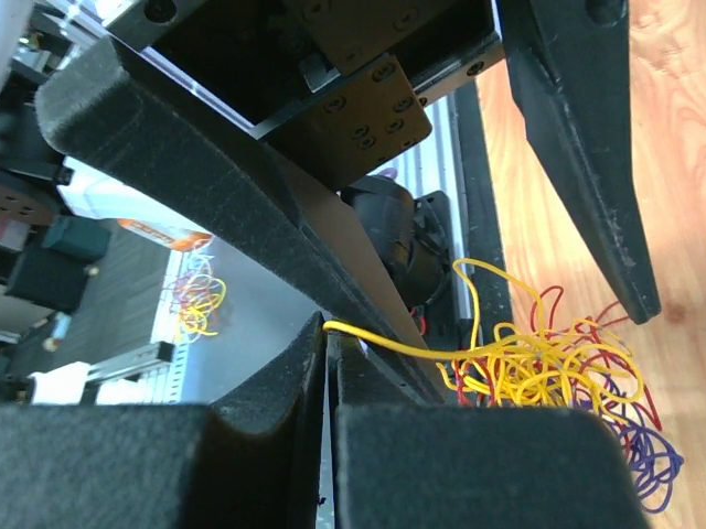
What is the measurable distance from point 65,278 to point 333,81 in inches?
164.57

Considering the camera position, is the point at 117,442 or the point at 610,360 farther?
the point at 610,360

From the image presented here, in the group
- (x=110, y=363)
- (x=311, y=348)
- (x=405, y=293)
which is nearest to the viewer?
(x=311, y=348)

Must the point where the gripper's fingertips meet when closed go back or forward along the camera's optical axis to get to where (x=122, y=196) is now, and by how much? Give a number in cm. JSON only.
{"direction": "forward", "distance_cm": 19.5}

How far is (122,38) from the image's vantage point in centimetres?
8.8

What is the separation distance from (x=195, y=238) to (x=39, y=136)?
44.7 cm

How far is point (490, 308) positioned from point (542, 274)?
5.8cm

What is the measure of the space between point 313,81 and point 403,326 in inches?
2.77

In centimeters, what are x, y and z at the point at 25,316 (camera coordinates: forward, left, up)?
(376.5, 262.5, -42.0)

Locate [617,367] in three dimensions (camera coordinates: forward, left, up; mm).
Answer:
(339, -189, -74)

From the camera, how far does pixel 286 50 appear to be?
110mm

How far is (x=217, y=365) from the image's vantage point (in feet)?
2.160

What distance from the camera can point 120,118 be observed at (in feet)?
0.266

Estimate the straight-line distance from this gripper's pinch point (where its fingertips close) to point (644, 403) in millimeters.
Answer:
277

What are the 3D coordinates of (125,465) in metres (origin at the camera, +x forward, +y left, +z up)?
(0.031, 0.015, -0.013)

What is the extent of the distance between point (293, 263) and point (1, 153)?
0.335 m

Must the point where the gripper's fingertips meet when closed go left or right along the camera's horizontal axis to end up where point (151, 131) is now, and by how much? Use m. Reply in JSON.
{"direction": "left", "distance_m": 0.030}

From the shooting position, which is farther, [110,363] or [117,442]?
[110,363]

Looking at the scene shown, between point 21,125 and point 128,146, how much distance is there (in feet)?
1.086

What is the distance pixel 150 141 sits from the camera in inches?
3.38

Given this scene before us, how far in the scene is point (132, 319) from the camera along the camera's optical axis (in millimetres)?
2862

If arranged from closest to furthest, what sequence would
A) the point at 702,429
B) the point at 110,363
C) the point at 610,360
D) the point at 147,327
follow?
the point at 702,429 < the point at 610,360 < the point at 110,363 < the point at 147,327

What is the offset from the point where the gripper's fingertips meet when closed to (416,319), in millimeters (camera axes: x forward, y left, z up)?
(309, -68, -34)

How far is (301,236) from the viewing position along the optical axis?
0.359 ft

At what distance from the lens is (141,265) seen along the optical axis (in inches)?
122.24

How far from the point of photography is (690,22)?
0.405 meters

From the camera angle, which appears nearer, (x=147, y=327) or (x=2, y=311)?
(x=147, y=327)
